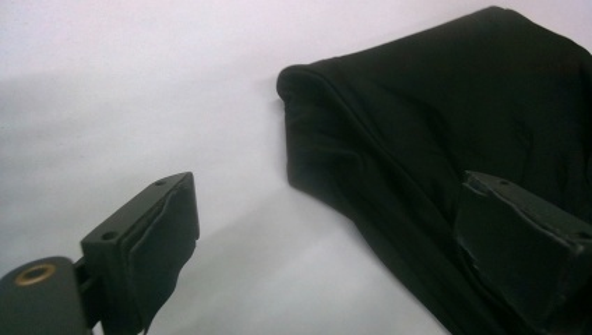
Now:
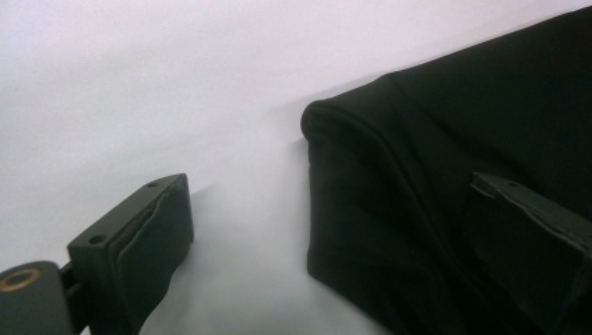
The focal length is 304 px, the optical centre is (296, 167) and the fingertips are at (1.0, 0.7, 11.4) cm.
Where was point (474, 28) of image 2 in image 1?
[402, 27]
